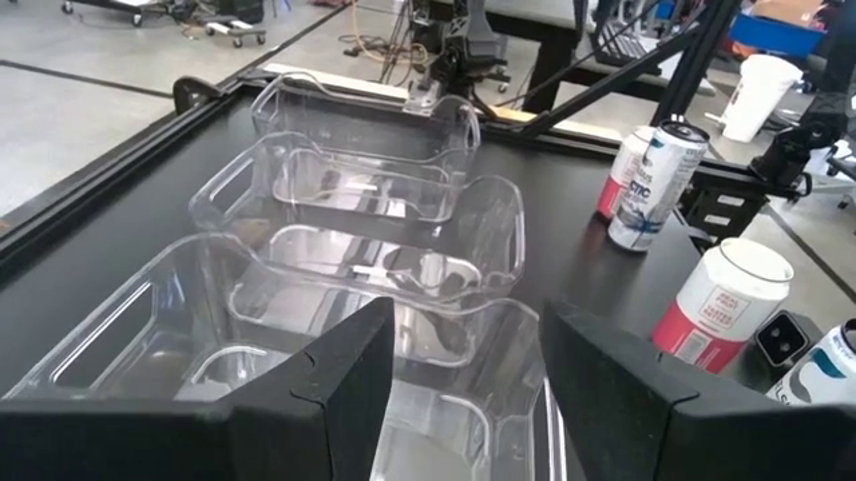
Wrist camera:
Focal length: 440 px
With pixel columns counted from the left edge, is the pink can located at (736, 289)'s column minus the centre column negative or positive?
positive
To make the centring error on the pink can located at (736, 289) worse, should the camera be rotated right or left?
left
If you stood opposite the camera facing the lens, which side is the black-topped can located at (676, 151) on, left or right?
left
